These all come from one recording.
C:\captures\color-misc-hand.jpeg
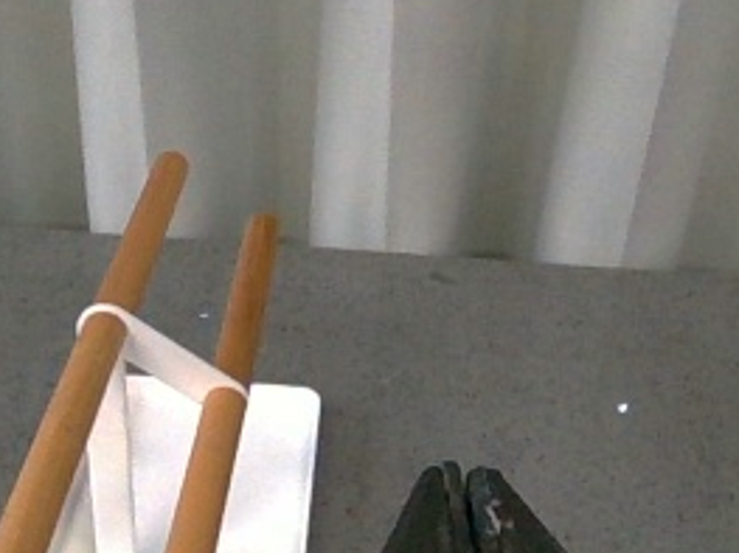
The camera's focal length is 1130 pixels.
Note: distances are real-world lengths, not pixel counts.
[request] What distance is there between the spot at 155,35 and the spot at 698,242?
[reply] about 0.356 m
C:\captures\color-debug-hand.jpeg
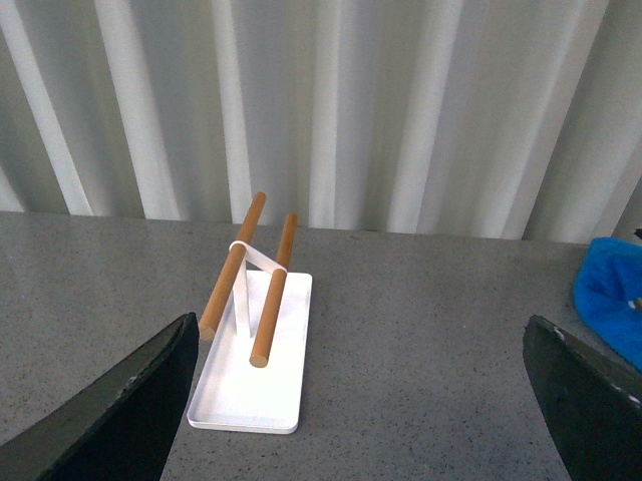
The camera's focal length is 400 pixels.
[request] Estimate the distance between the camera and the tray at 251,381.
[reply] about 0.427 m
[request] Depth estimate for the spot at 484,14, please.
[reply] about 0.527 m
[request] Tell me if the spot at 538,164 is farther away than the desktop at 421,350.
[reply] yes
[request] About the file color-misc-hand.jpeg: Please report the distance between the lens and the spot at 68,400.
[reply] about 0.330 m
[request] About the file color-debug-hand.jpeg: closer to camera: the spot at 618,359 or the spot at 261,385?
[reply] the spot at 261,385
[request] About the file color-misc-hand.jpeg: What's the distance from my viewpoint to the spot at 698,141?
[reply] about 0.657 m
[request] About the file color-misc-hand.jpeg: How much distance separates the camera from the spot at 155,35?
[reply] about 0.610 m
